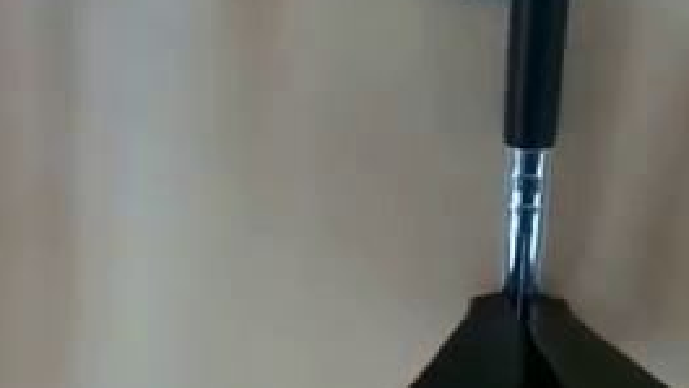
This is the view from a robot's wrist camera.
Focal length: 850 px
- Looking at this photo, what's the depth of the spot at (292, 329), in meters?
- In this image, the depth of the spot at (292, 329) is roughly 0.118 meters.
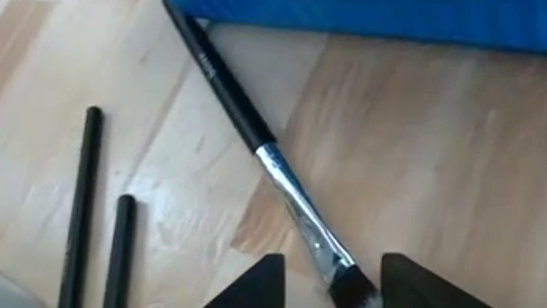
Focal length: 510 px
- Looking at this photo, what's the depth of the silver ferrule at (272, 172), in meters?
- In this image, the depth of the silver ferrule at (272, 172) is roughly 0.112 meters.
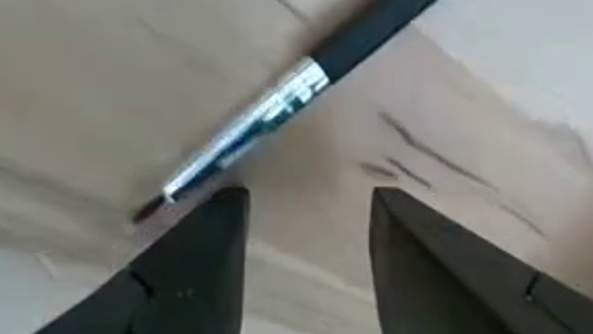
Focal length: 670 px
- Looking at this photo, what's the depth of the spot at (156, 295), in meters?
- In this image, the depth of the spot at (156, 295) is roughly 0.069 meters.
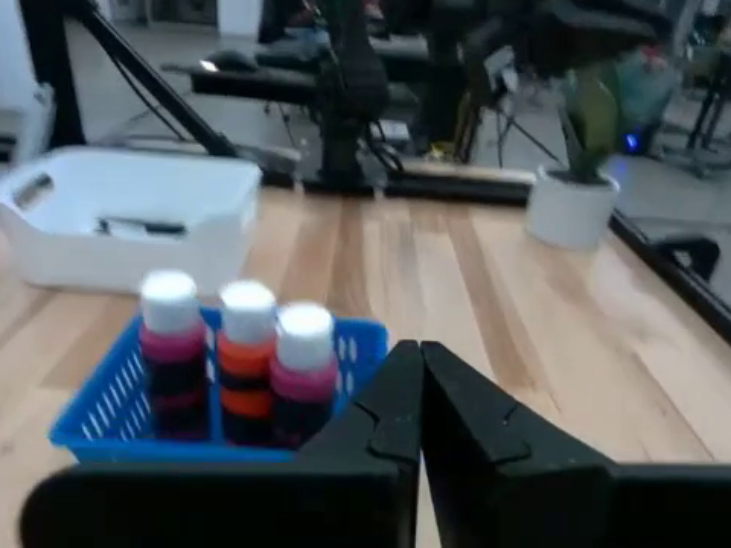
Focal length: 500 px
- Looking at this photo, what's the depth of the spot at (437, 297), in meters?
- In this image, the depth of the spot at (437, 297) is roughly 0.461 meters.
